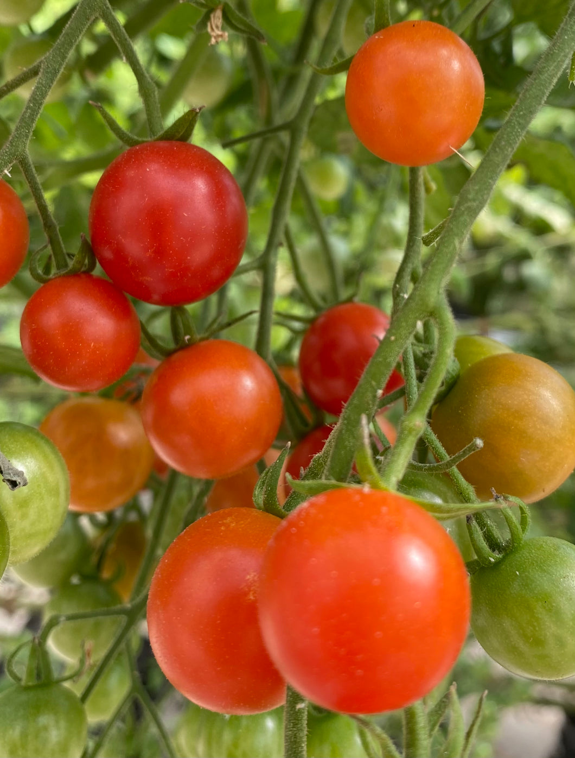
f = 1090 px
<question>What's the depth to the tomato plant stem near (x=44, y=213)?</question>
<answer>20.2 cm</answer>
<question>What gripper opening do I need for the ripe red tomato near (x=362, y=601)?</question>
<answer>2.8 cm</answer>
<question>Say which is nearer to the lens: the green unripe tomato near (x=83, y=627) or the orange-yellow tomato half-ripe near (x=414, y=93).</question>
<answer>the orange-yellow tomato half-ripe</answer>
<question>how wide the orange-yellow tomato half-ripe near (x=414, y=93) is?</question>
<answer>2.5 cm</answer>
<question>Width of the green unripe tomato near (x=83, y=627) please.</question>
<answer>2.1 cm</answer>
